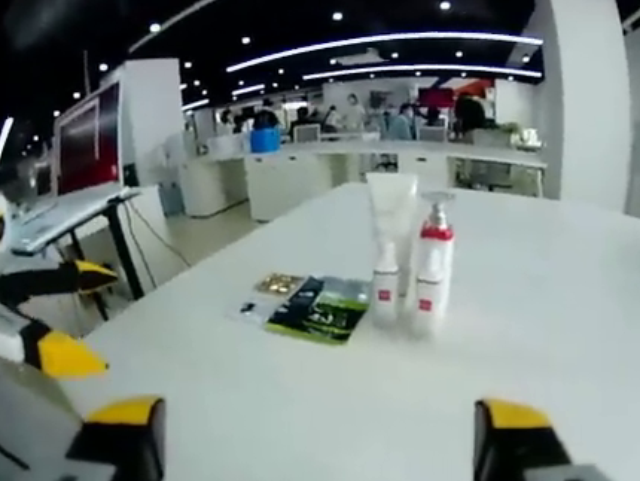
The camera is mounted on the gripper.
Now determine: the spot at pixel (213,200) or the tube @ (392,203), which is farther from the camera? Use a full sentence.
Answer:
Comparing the spot at pixel (213,200) with the tube @ (392,203), the object at greater depth is the spot at pixel (213,200).
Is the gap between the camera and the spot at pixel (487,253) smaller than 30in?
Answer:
yes
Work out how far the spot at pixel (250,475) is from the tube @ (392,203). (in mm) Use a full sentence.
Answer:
The 3D distance between the spot at pixel (250,475) and the tube @ (392,203) comes to 313mm.
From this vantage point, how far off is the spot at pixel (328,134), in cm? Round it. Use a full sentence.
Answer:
Looking through the camera, the spot at pixel (328,134) is about 495cm away.
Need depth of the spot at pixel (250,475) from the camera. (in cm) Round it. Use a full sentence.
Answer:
The z-distance from the camera to the spot at pixel (250,475) is 20cm.
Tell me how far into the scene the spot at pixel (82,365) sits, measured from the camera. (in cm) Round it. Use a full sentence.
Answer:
The range from the camera to the spot at pixel (82,365) is 15cm.
